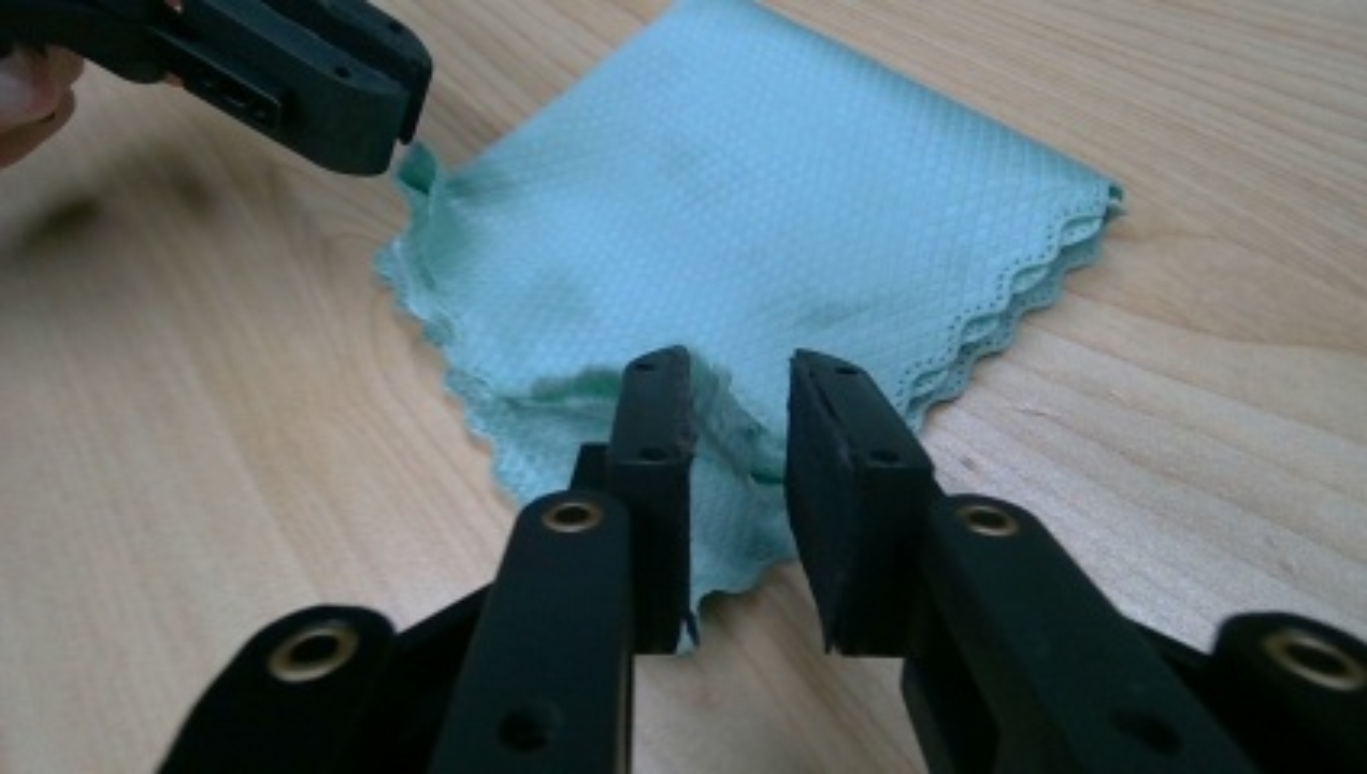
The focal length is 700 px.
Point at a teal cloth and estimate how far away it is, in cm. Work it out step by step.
Position in the image: (752, 201)
Endpoints: (497, 454), (892, 74)
Size in pixels = √((892 - 497)² + (454 - 74)²) = 548 px
Physical size ≈ 12.1 cm
Depth = focal length · physical size / size in pixels = 700 · 12.1 / 548 = 15.5 cm
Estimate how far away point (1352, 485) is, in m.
0.11
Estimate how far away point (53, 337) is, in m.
0.19
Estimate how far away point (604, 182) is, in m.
0.17
